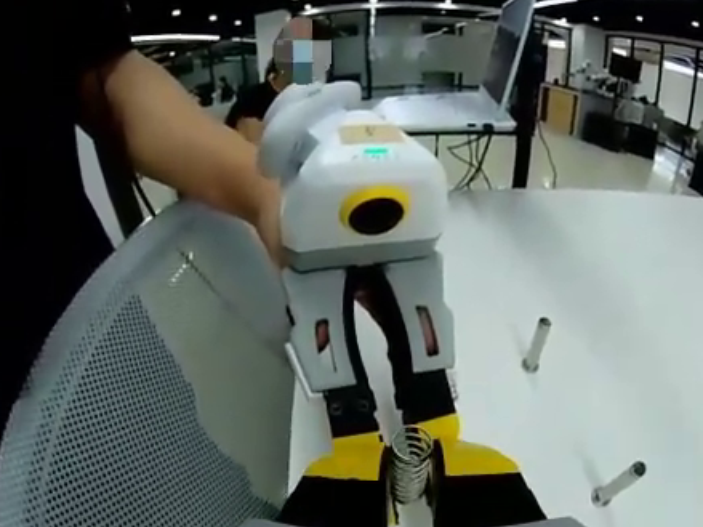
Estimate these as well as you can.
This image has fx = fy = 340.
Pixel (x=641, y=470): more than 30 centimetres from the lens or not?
Nope.
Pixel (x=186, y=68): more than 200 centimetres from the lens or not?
Yep.
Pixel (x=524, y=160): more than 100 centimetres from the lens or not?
Nope.
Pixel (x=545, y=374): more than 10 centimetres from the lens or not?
Yep.
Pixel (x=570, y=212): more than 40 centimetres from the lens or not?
Yep.
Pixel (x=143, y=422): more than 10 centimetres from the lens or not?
Yep.
